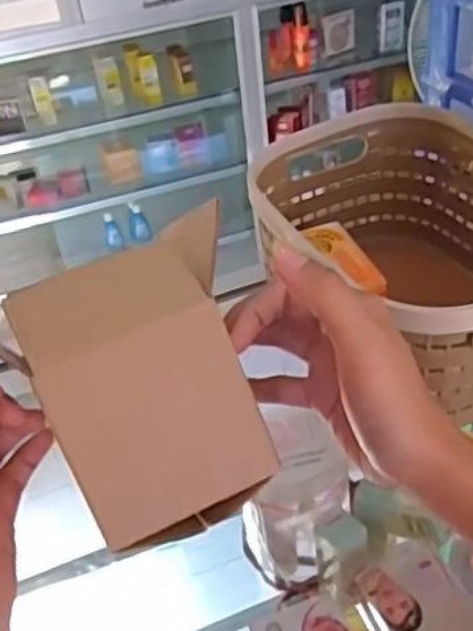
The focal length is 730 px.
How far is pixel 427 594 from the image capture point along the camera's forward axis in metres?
0.541

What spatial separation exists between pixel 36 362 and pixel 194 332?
6.5cm

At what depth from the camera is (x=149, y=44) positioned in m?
1.908

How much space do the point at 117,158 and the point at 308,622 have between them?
4.813ft

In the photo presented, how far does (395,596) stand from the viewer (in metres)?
0.541

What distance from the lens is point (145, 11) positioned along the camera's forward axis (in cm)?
160.3

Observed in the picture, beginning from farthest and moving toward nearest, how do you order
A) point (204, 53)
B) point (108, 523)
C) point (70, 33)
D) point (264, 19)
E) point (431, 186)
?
point (204, 53), point (264, 19), point (70, 33), point (431, 186), point (108, 523)

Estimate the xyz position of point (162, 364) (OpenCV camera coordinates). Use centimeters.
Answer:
(-3.0, 2.1, 30.6)

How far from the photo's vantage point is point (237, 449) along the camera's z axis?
31.0 centimetres

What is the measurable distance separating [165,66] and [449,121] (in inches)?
52.52

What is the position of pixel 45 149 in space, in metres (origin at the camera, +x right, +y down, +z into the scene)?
(-0.439, -0.377, 1.763)

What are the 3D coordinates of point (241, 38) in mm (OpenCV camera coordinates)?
(14, -602, 1686)

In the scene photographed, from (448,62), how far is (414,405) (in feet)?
1.005

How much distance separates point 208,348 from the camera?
30.9 centimetres

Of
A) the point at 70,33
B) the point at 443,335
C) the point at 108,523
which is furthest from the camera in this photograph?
the point at 70,33

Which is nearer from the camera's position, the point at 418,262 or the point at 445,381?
the point at 445,381

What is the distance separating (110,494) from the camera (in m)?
0.293

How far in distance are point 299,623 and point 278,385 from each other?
274 millimetres

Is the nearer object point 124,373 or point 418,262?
point 124,373

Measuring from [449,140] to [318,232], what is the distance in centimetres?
10.9

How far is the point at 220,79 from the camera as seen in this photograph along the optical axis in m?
2.140

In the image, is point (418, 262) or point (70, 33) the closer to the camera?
point (418, 262)

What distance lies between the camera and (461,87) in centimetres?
51.0
